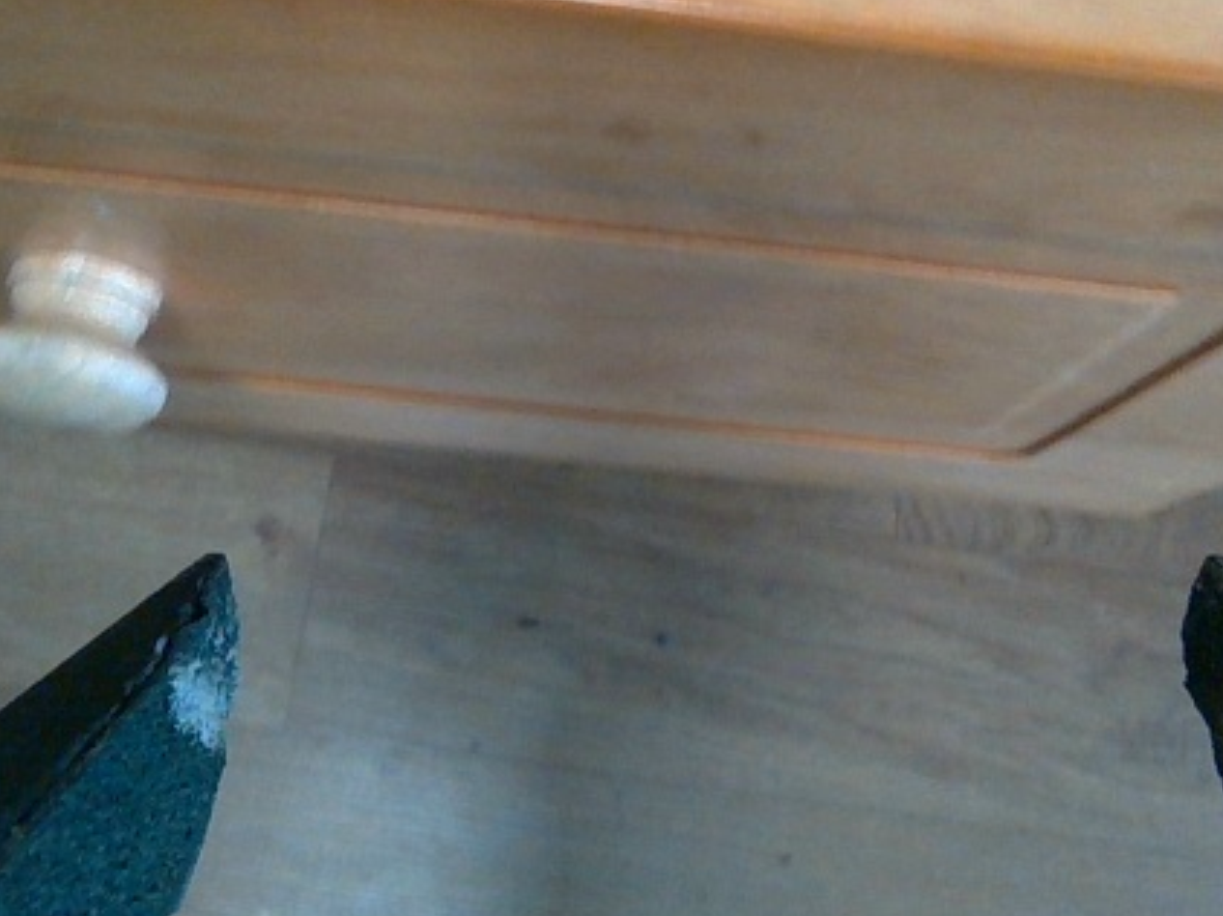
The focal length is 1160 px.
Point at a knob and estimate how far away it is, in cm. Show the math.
Position in the image: (65, 369)
Edges: (54, 423), (72, 250)
Size in pixels = √((72 − 54)² + (423 − 250)²) = 174 px
True size ≈ 2.1 cm
Distance = focal length × true size ÷ size in pixels = 1160 × 2.1 ÷ 174 = 14.0 cm
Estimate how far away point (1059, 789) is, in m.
0.46
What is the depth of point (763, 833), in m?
0.44
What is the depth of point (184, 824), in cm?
8.8
